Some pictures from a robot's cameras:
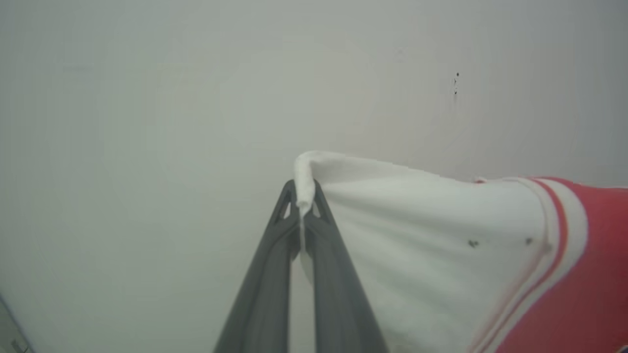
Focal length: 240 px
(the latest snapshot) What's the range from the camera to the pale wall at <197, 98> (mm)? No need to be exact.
Approx. 399 millimetres

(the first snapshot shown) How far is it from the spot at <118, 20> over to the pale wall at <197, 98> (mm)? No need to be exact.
Approx. 153 millimetres

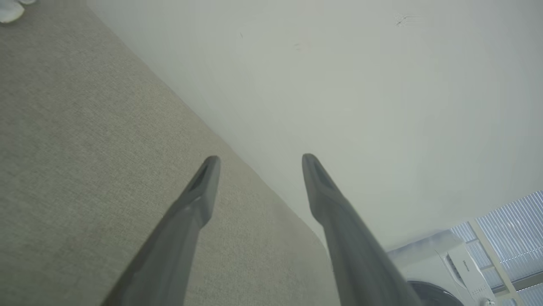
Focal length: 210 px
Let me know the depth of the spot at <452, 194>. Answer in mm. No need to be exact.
Approx. 923 millimetres

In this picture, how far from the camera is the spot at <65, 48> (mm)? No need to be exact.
Approx. 225 millimetres

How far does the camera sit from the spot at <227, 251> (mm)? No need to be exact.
Approx. 279 millimetres

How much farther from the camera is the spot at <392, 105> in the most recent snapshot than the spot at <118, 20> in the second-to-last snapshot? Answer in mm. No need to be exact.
303 millimetres

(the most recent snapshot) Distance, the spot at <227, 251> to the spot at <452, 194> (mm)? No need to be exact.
Approx. 1105 millimetres

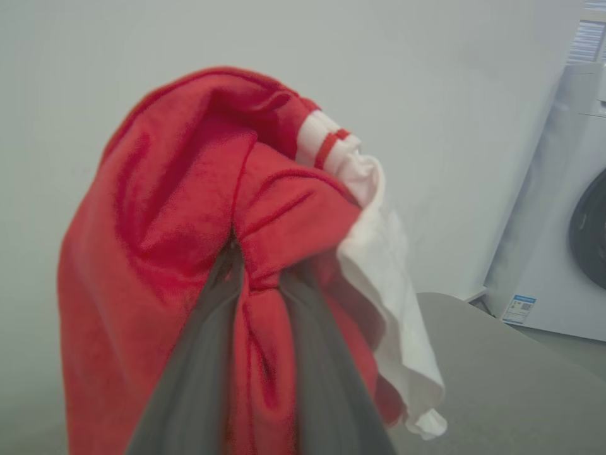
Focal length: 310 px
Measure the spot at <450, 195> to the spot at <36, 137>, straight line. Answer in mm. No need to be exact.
Approx. 758 millimetres

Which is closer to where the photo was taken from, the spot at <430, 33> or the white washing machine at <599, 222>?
The spot at <430, 33>

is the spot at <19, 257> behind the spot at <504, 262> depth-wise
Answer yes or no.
No

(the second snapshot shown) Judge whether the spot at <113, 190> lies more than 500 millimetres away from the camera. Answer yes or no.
No

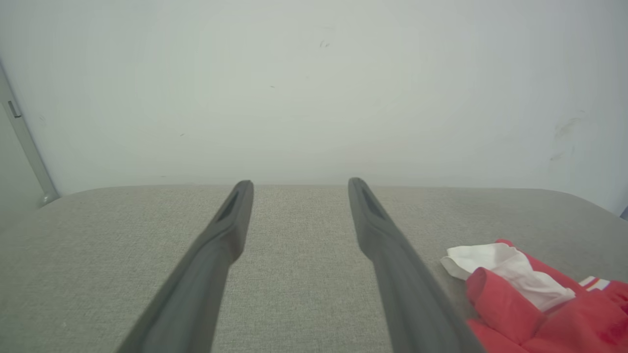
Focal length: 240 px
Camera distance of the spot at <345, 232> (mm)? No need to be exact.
Approx. 335 millimetres

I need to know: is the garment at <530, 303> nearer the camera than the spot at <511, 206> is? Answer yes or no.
Yes

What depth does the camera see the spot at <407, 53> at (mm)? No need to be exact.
Approx. 525 millimetres

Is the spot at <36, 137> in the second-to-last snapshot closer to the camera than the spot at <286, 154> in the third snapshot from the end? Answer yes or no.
Yes

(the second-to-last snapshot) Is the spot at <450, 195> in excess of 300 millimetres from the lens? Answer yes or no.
Yes

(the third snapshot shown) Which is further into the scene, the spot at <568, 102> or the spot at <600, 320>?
The spot at <600, 320>

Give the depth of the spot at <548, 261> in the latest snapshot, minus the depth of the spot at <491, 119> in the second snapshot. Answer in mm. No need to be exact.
-405 millimetres

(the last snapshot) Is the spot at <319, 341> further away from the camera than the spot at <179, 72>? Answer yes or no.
No

